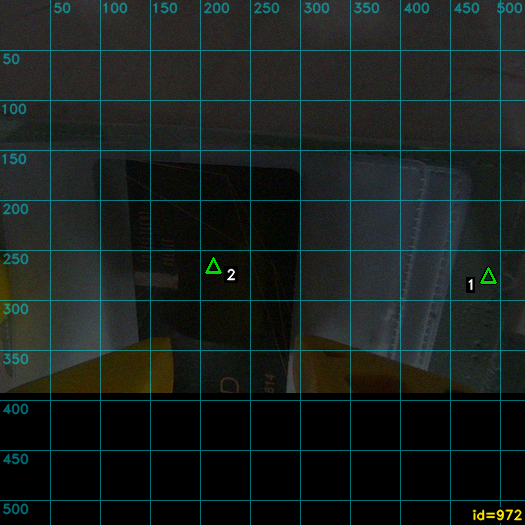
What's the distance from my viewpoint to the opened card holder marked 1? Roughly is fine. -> Approximately 79 millimeters.
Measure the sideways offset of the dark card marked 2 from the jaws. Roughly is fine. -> Left: 5 millimeters.
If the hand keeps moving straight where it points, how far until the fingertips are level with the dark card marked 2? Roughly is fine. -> Approximately 14 millimeters.
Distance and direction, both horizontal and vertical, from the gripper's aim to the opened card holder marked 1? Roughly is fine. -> Right: 57 millimeters, up: 26 millimeters.
